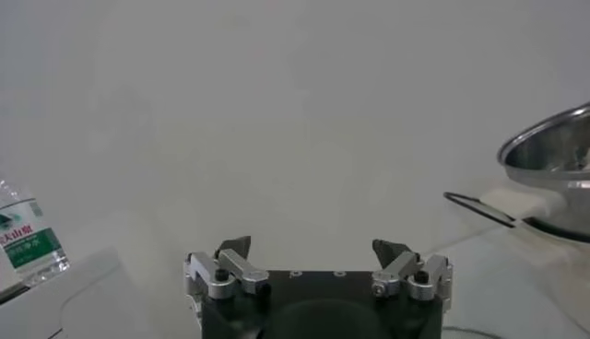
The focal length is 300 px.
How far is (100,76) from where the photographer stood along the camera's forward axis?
0.655 m

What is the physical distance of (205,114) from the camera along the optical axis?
0.651 m

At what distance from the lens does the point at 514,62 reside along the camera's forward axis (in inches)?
22.94

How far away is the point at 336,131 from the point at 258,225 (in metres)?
0.272

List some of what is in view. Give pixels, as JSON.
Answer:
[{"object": "water bottle", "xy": [28, 241]}]

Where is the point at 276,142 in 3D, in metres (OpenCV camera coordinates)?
(-0.044, -0.061, 0.649)

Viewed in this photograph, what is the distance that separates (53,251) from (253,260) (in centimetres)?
37.5

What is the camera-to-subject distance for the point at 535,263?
0.327 metres

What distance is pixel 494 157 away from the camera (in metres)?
0.618

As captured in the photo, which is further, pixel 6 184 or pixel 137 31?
pixel 137 31

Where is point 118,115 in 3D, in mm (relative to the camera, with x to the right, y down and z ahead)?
(-394, -122, 666)

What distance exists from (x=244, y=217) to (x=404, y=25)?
51.8cm

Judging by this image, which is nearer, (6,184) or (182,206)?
(6,184)

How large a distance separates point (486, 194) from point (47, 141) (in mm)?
871

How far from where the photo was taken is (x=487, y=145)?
0.615 meters

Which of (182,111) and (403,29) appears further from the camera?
(182,111)

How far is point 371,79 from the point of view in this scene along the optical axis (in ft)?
2.003

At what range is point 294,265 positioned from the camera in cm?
70.1
